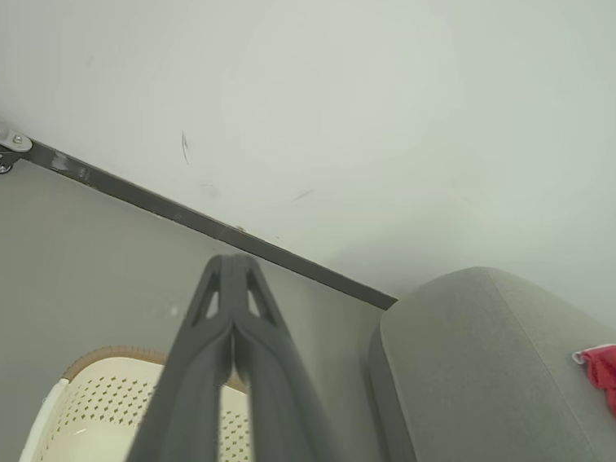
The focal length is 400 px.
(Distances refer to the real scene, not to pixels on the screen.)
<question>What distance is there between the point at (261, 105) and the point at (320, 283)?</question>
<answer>About 0.475 metres.</answer>
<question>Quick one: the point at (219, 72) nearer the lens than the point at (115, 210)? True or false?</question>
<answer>True.</answer>
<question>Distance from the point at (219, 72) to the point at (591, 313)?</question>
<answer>About 1.154 metres.</answer>
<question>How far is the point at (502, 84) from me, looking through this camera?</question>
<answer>About 0.719 metres.</answer>
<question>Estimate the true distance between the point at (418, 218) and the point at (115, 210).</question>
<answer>About 0.635 metres.</answer>
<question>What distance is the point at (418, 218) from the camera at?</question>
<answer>About 0.904 metres.</answer>
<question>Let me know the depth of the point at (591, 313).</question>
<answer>About 1.188 metres.</answer>
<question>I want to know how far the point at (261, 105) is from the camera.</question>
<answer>About 0.690 metres.</answer>
